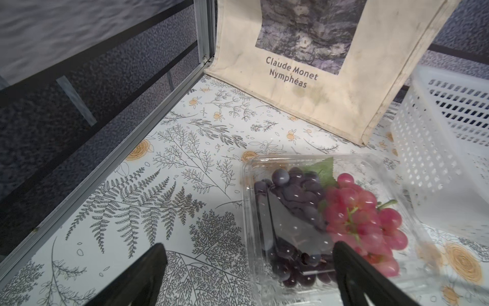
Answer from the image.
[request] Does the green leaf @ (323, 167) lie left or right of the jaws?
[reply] Right.
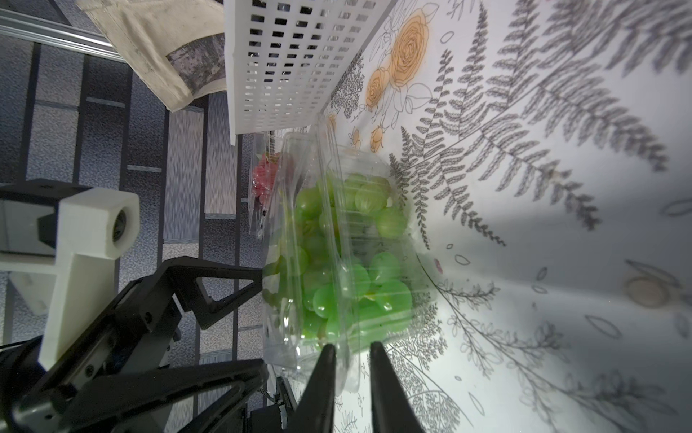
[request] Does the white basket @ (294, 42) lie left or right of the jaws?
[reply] Left.
